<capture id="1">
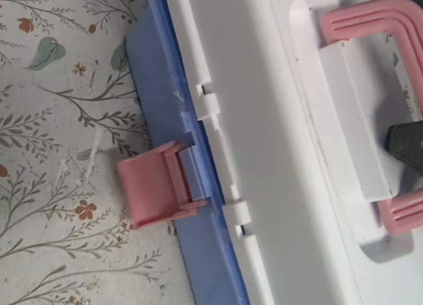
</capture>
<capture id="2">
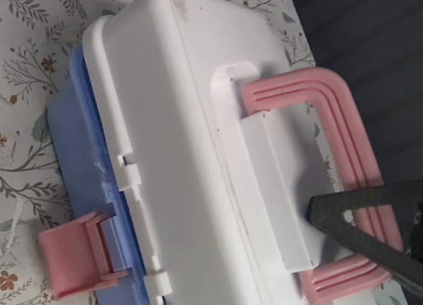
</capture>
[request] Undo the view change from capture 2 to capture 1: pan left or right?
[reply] right
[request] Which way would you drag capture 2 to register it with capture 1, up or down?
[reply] up
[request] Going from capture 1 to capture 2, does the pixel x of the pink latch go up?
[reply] no
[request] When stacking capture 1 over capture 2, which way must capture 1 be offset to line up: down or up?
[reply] down
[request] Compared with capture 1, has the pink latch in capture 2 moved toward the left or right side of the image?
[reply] left
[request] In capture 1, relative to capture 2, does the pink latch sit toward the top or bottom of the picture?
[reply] top
